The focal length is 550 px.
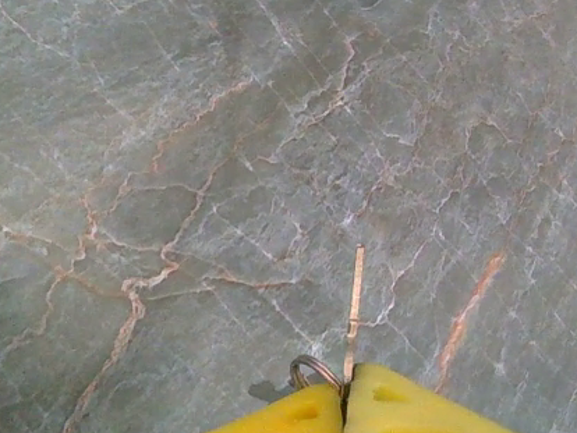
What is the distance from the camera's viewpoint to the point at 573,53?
25.4 centimetres

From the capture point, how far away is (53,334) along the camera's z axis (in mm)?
125

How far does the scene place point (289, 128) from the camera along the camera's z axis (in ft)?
0.538

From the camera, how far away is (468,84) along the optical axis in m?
0.210

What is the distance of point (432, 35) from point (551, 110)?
0.244 feet

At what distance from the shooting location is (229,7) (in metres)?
0.160

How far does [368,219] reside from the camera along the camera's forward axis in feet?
0.570

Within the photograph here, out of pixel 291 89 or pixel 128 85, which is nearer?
pixel 128 85

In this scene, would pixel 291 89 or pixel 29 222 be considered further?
pixel 291 89

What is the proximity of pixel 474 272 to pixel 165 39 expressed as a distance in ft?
0.425

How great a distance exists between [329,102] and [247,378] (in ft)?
0.284

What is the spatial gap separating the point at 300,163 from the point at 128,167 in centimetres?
5.0

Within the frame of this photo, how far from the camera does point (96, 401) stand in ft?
0.417

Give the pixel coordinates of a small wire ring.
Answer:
(305, 372)

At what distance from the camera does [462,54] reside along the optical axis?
21.1 cm

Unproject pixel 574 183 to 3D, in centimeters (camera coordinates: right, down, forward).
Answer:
(13.0, -1.5, 23.7)

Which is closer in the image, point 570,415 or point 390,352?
point 390,352

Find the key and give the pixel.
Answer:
[356, 300]

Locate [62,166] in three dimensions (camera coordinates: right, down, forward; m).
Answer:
(-0.052, -0.012, 0.131)
